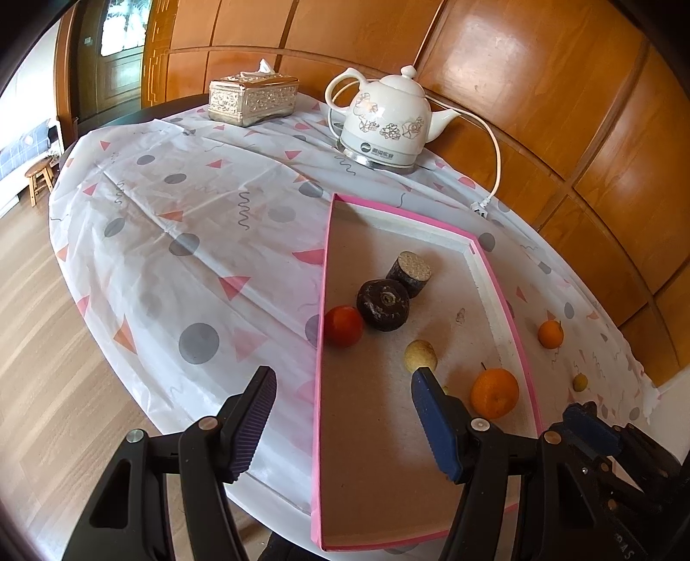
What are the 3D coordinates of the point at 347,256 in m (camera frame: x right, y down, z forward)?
(0.004, -0.041, 0.246)

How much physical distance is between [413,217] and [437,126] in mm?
230

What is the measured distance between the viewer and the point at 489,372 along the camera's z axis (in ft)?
0.58

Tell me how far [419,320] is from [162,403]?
22.0 cm

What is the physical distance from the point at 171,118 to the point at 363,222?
52.8 centimetres

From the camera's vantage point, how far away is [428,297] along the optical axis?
9.66 inches

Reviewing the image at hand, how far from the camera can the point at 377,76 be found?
1.383ft

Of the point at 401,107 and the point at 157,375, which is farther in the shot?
the point at 401,107

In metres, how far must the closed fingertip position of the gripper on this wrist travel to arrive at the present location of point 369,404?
0.06

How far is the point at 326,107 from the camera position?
0.52 meters

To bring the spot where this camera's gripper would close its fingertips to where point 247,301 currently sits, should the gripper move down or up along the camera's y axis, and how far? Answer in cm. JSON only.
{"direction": "up", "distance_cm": 3.4}

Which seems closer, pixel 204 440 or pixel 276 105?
pixel 204 440

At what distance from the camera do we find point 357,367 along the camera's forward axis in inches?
7.19

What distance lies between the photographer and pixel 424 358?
0.18m

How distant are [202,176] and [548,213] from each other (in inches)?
24.28

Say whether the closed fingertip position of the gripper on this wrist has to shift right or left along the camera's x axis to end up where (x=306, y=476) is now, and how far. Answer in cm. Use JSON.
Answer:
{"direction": "left", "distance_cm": 2.2}

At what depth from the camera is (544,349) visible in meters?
0.27

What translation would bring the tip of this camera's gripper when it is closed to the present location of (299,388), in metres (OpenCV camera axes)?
(-0.028, 0.022, 0.035)

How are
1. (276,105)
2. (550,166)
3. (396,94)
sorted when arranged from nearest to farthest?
1. (396,94)
2. (550,166)
3. (276,105)

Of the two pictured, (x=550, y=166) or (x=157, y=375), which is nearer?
(x=157, y=375)

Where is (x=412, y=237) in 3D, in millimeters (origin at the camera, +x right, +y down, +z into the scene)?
(82, -74, 298)

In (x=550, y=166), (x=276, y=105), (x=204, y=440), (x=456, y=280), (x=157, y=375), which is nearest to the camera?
(x=204, y=440)

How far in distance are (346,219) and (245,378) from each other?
19.5cm

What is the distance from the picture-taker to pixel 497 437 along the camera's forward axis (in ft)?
0.21

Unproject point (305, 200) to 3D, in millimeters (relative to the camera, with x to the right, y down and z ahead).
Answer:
(-44, -116, 291)

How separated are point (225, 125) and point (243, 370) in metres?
0.47

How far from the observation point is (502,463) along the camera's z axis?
0.05 meters
